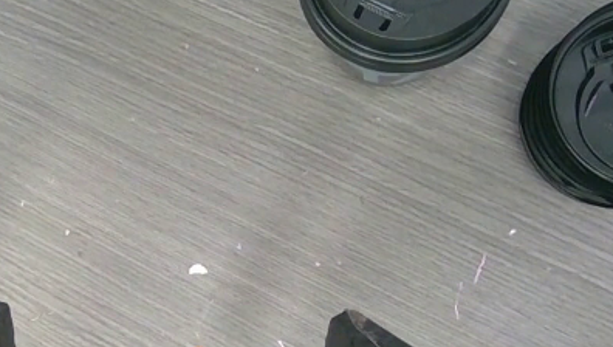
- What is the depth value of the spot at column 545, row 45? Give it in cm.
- approx. 39.2 cm
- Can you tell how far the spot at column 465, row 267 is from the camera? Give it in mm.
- approx. 377 mm
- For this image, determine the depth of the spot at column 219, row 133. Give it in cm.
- approx. 39.0 cm
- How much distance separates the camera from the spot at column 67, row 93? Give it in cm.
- approx. 39.5 cm
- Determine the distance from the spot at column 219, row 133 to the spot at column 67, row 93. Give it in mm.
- approx. 98 mm
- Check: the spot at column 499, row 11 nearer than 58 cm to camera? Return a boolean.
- true
